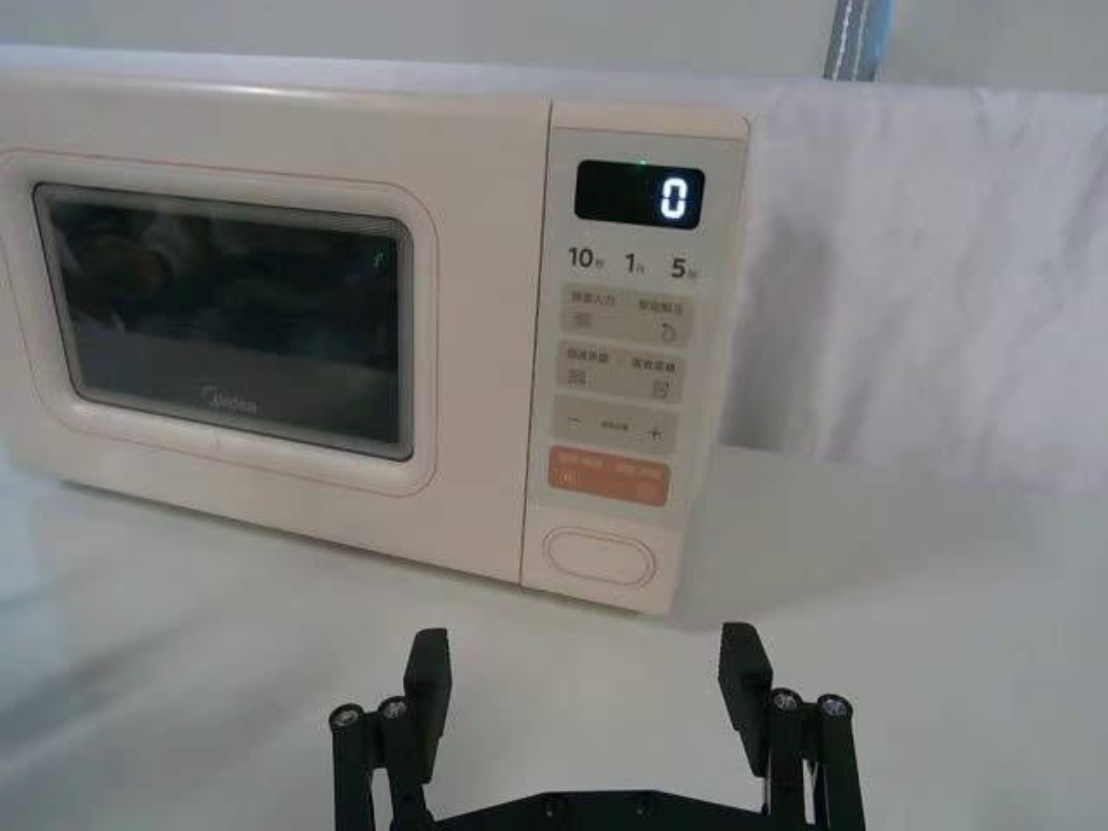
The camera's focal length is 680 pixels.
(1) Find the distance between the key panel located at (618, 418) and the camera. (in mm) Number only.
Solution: 314
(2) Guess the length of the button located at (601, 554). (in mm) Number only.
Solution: 58
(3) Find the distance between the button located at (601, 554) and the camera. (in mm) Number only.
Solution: 347
